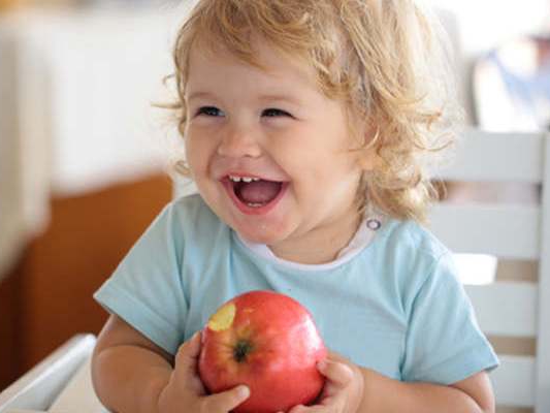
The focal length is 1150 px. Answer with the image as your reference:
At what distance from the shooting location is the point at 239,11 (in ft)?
3.15

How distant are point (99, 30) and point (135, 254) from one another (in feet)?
4.76

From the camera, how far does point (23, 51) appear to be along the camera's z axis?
2109 mm

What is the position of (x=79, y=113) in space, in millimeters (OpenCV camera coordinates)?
(-385, -184, 2257)

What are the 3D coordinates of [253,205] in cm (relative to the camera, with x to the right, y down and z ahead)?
(-2, 0, 97)

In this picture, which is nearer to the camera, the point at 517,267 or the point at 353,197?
the point at 353,197

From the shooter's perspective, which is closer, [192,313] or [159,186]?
[192,313]

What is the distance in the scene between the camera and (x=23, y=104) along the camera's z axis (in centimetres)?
210

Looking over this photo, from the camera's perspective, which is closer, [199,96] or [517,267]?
[199,96]

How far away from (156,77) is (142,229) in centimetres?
34

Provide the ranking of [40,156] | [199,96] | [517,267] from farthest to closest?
[40,156] → [517,267] → [199,96]

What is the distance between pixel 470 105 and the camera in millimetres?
2593

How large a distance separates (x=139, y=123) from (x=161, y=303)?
4.80 feet

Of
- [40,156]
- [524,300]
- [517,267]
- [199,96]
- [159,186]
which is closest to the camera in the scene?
[199,96]

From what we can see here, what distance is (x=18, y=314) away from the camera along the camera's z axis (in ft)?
7.44

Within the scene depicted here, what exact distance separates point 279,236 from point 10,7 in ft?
5.24

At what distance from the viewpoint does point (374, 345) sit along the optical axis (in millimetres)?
1027

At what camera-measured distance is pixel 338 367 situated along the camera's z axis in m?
0.86

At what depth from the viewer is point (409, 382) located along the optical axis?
3.35 feet

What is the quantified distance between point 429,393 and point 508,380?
253mm

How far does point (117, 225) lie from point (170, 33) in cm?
123

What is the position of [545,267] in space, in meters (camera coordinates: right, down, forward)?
(0.29, 0.06, 1.22)

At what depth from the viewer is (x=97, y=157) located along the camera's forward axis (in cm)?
235
